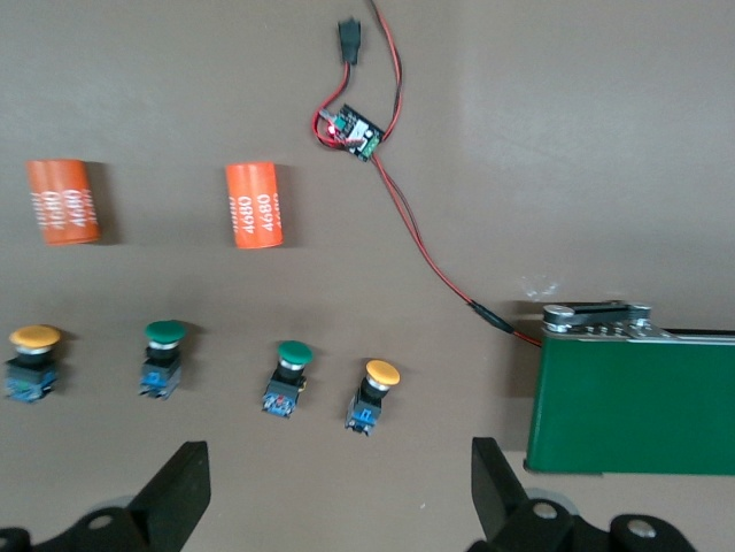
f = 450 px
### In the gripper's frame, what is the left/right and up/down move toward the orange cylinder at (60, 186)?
Left by 285 mm, up by 129 mm.

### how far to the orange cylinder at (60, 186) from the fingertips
About 410 mm.

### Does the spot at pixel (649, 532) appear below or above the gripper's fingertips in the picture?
Below.

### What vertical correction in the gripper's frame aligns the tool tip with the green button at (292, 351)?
Down by 41 mm.

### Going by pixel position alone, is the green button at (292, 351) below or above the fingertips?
Above.

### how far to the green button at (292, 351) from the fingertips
About 324 mm.

